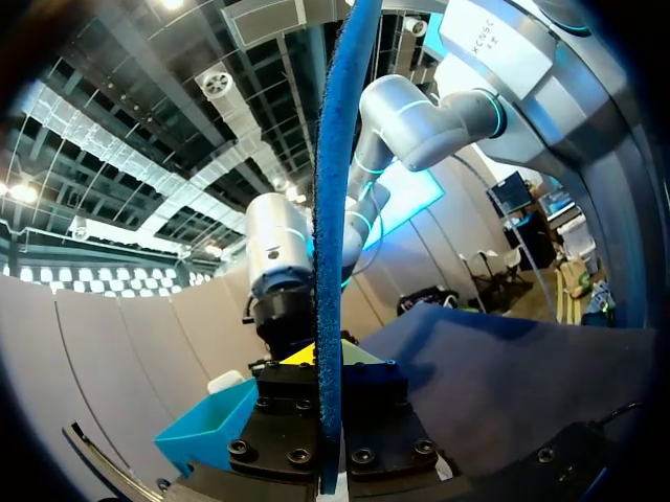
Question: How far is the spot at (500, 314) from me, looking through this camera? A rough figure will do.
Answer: 1.53m

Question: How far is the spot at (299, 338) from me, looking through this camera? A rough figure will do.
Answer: 0.24m

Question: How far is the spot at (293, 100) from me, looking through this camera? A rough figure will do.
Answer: 3.90m

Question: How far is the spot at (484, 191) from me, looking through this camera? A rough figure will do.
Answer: 2.03m

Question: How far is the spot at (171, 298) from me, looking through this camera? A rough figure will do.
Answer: 2.02m

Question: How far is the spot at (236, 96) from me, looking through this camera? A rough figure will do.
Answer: 2.64m

